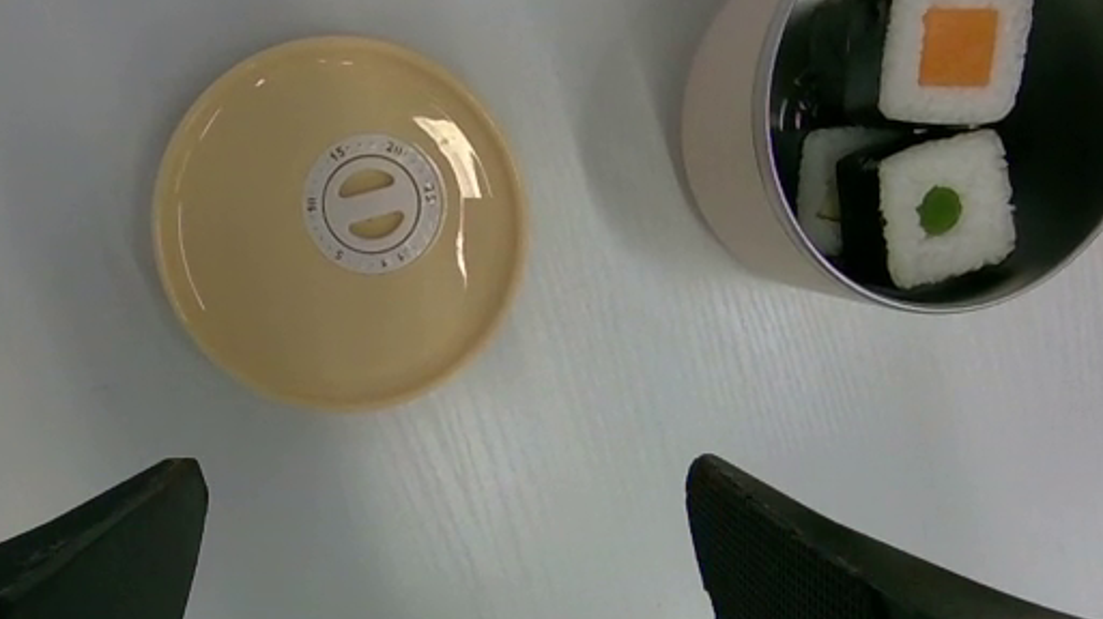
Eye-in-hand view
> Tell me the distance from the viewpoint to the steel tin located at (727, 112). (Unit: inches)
I'd estimate 9.4 inches.
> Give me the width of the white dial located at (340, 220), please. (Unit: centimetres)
That'd be about 4.2 centimetres.
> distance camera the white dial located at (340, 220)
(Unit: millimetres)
About 262 millimetres.
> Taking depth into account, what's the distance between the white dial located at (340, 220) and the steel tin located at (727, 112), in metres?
About 0.119 metres, straight-line.
